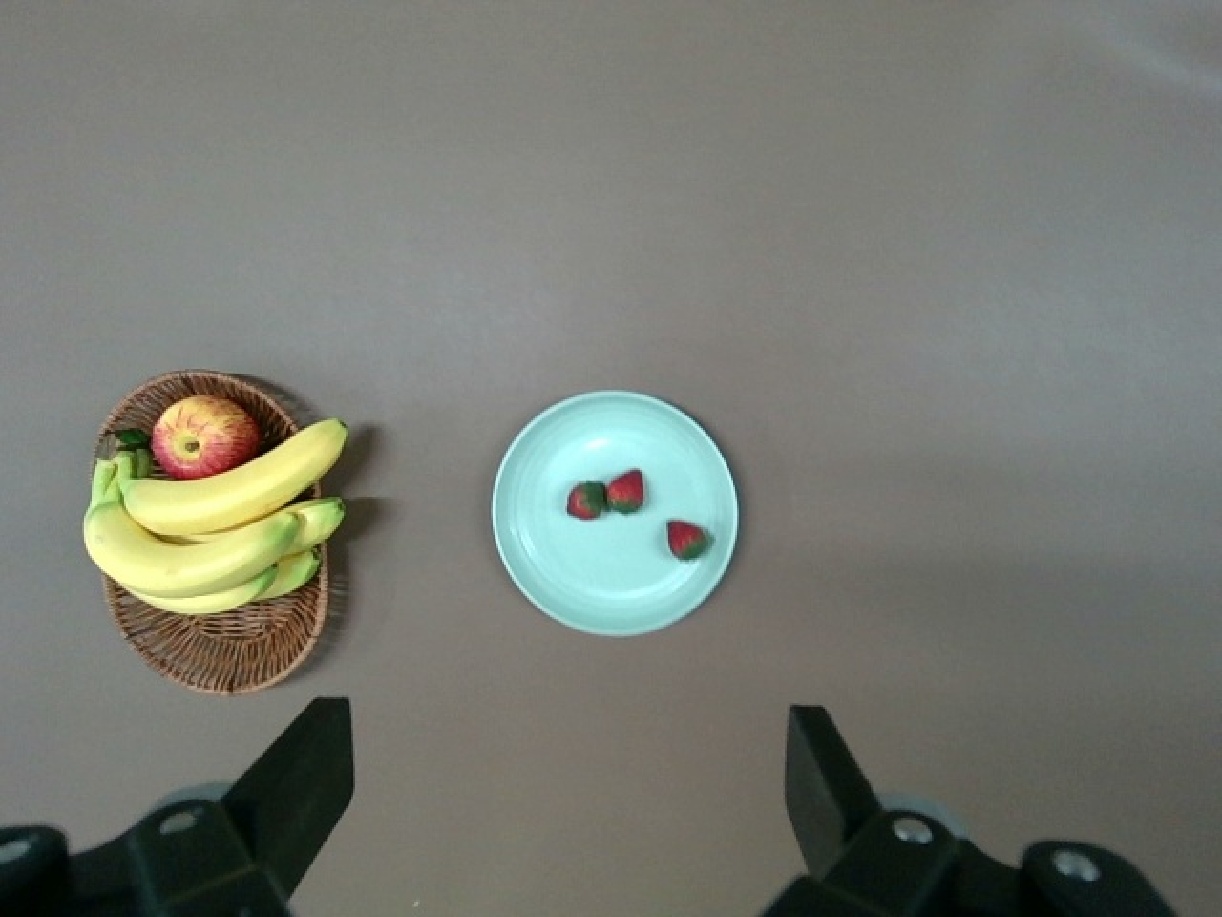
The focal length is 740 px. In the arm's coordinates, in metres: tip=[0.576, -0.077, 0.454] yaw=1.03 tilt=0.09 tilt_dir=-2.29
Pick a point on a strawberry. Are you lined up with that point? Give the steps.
Strawberry: at (690, 539)
Going straight down, the gripper lands at: (652, 502)
Offset right in the image ≈ 0.031 m
Offset up in the image ≈ -0.026 m
Image right, in the arm's axes = (cos(yaw), sin(yaw)) = (cos(1.03), sin(1.03)) = (0.515, 0.857)
Image up, in the arm's axes = (-sin(yaw), cos(yaw)) = (-0.857, 0.515)
Move = offset right · image right + offset up · image up = 0.031 · (0.515, 0.857) + (-0.026) · (-0.857, 0.515) = (0.038, 0.013) m
Target = tip + move = (0.576, -0.077) + (0.038, 0.013) = (0.614, -0.064) m
Distance to move = √(0.038² + 0.013²) = 0.040 m
Lined up (within 0.02 m)? 0.040 ≥ 0.02, so no
